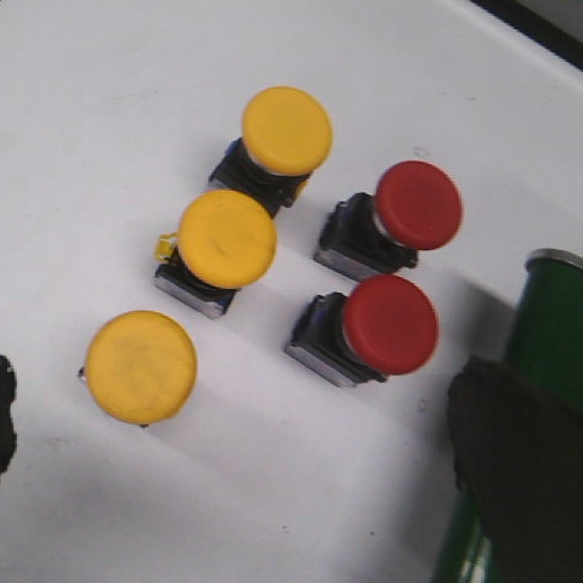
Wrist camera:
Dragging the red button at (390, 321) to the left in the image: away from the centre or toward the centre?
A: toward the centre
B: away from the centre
A
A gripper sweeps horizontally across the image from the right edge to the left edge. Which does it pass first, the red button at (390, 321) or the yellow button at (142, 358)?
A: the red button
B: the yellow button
A
